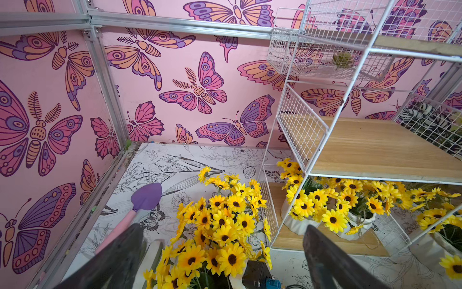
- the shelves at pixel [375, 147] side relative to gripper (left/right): right
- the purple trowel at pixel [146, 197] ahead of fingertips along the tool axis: 29 centimeters
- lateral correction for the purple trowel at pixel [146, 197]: left
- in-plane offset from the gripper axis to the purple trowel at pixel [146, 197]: left by 22 centimeters, down by 26 centimeters
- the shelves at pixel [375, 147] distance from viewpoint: 31 centimeters
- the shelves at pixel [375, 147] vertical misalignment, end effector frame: down by 6 centimeters
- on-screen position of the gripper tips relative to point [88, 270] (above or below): above
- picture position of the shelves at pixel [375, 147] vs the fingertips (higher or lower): higher
